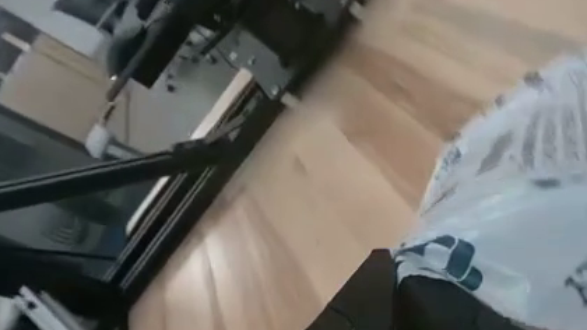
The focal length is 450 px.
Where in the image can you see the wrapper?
[442,256]

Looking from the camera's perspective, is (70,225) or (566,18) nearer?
(566,18)

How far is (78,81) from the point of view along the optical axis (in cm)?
468.2

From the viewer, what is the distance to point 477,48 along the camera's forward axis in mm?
297

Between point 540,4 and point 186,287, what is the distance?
0.387 meters

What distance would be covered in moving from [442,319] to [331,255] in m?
0.247

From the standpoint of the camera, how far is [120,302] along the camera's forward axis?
1.731 feet

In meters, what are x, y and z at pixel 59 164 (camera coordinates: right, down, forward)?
(-0.826, 0.001, 1.724)

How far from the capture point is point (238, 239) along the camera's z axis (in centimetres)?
42.1

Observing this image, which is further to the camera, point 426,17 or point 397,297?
point 426,17

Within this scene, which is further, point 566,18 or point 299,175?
point 299,175

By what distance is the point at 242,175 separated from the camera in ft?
1.563

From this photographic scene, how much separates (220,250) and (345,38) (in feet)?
0.783

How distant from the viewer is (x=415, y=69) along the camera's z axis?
337 mm

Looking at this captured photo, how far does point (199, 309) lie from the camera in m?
0.415

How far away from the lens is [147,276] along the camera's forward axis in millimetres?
523

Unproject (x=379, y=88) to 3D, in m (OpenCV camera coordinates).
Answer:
(0.070, -0.061, 0.363)

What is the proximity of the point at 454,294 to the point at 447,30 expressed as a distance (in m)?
0.295
